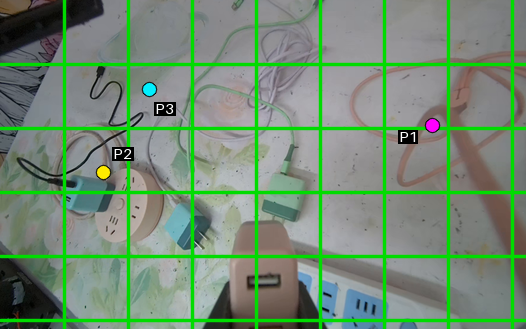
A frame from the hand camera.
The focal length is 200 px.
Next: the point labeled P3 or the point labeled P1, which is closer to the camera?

The point labeled P1.

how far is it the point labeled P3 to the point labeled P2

~16 centimetres.

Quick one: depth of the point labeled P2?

~34 centimetres.

